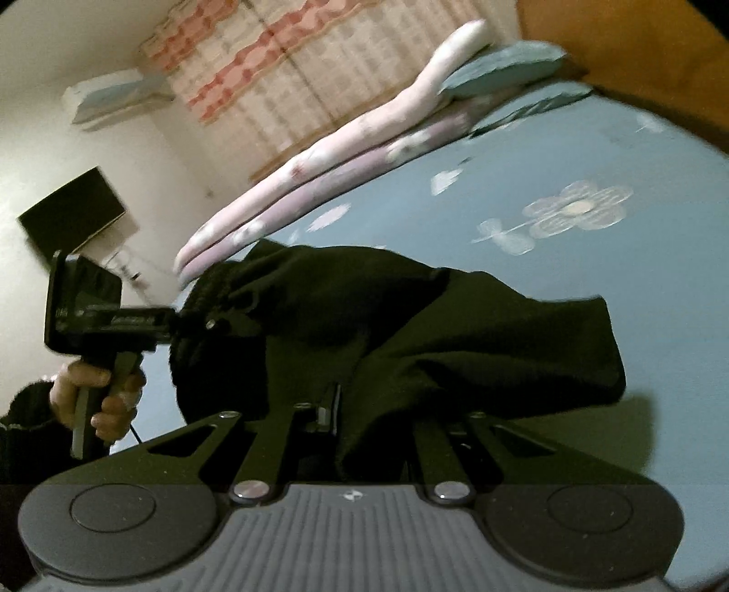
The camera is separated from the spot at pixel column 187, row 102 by 2.4 meters.
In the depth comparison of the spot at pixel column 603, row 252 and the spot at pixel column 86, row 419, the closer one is the spot at pixel column 86, row 419.
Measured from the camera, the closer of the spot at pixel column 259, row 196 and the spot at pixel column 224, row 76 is the spot at pixel column 259, row 196.
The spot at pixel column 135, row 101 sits 2.1 meters from the camera.
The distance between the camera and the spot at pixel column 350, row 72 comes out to 2.1 meters.
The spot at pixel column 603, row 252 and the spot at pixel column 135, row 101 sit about 3.4 meters from each other.
